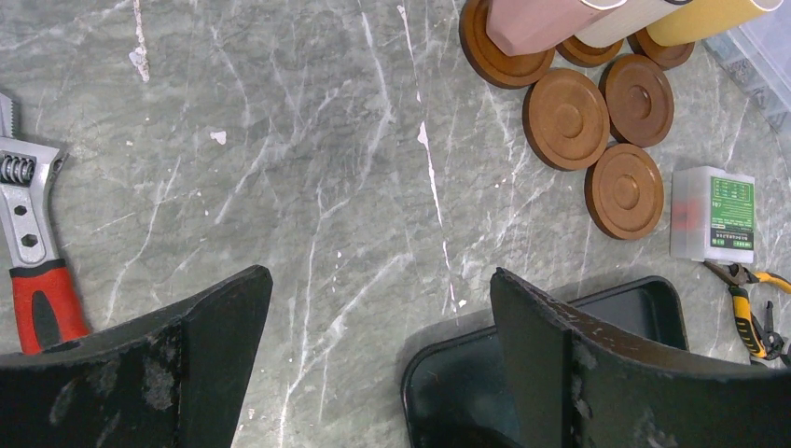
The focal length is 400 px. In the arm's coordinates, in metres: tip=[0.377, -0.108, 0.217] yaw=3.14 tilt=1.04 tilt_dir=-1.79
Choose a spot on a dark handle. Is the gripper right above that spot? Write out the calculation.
Dark handle: at (48, 308)
Where the gripper would land: (304, 271)
Error right in the picture: about -0.171 m
Error up in the picture: about -0.026 m
Picture right, in the arm's axes = (cos(yaw), sin(yaw)) = (cos(3.14), sin(3.14)) = (-1.000, 0.002)
Picture up, in the arm's axes = (-sin(yaw), cos(yaw)) = (-0.002, -1.000)
Move = error right * picture right + error up * picture up = -0.171 * (-1.000, 0.002) + (-0.026) * (-0.002, -1.000) = (0.171, 0.026) m
Goal = tip + move = (0.377, -0.108) + (0.171, 0.026) = (0.548, -0.082) m
Distance to move = sqrt(0.171^2 + 0.026^2) = 0.173 m
Lined up (within 0.02 m)? 0.173 >= 0.02, so no
